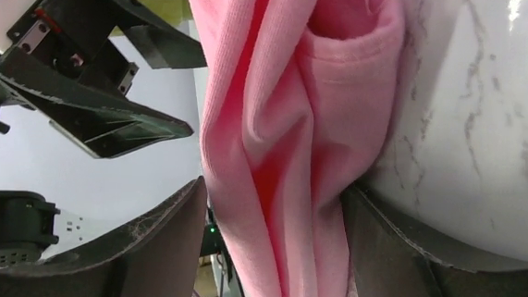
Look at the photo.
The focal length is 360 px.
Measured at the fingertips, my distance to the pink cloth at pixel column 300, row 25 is 7.5 cm.
